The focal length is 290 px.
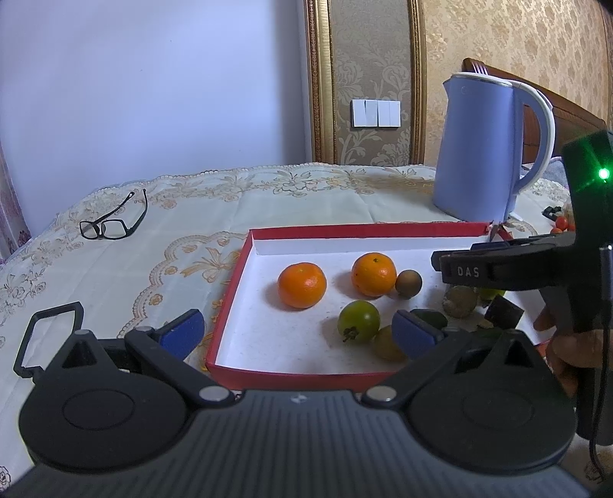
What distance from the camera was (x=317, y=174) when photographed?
1.925ft

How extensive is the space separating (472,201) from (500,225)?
8.6 cm

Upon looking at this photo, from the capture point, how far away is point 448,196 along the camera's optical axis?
0.407m

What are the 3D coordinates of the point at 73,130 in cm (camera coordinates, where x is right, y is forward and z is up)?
(-78.6, 70.9, 39.2)

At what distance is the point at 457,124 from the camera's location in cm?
35.4

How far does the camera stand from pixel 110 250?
36.4cm

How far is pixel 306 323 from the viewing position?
243 millimetres

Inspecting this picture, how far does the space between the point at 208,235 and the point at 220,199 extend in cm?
12.5

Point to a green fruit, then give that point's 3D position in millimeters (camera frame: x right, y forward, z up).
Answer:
(359, 321), at (46, 204, -59)

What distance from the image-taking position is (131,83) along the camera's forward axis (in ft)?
2.296

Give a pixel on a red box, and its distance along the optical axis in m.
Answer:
[230, 295], 0.239 m

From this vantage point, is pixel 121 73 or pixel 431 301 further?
pixel 121 73

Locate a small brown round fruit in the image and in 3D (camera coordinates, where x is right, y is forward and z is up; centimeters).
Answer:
(408, 284), at (10.3, 25.1, -3.9)

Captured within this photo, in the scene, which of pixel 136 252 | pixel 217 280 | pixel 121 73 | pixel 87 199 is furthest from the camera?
pixel 121 73

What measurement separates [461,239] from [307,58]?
68.2 cm

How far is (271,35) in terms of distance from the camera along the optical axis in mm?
721

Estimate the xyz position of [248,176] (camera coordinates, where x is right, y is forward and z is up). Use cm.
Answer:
(-10.7, 59.4, 14.0)

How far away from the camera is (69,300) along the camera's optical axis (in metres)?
0.269

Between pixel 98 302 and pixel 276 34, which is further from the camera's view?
pixel 276 34

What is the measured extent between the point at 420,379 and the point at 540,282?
10.8cm
